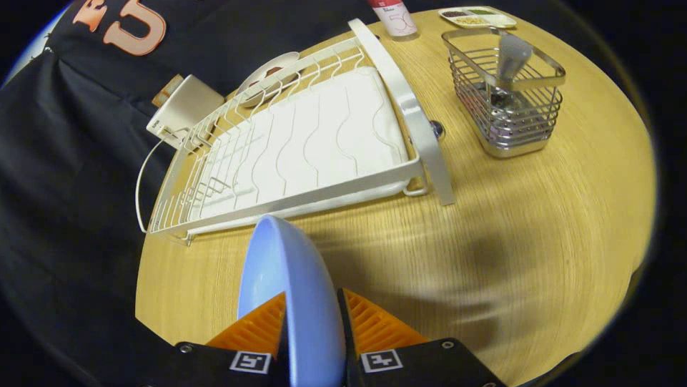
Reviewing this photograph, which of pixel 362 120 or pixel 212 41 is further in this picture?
pixel 212 41

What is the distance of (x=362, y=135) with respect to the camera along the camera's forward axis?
0.871 ft

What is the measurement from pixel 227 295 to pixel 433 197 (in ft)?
0.95

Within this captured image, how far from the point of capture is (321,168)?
275 mm

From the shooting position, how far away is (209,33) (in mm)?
444

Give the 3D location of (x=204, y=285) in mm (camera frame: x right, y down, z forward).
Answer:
(-211, 166, 291)

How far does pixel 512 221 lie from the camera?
0.516ft

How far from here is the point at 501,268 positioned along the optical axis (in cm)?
14.7

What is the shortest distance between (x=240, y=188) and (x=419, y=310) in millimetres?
304

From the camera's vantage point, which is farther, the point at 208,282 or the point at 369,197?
the point at 208,282

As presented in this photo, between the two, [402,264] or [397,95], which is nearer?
[397,95]

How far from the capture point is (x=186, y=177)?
1.607 ft

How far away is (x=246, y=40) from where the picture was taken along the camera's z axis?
0.50 meters

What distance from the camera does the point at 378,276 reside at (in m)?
0.19

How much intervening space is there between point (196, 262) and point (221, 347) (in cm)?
33.1

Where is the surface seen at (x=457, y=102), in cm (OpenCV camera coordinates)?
(13.5, -11.9, 22.9)

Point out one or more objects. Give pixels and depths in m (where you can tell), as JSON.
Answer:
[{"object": "metal wire basket", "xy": [507, 106]}, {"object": "wooden table", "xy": [529, 231]}, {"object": "white box", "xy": [184, 109], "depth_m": 0.430}, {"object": "spoon", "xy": [512, 59]}, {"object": "bottle", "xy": [387, 3]}, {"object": "small tray", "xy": [478, 17]}]

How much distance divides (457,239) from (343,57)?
412mm
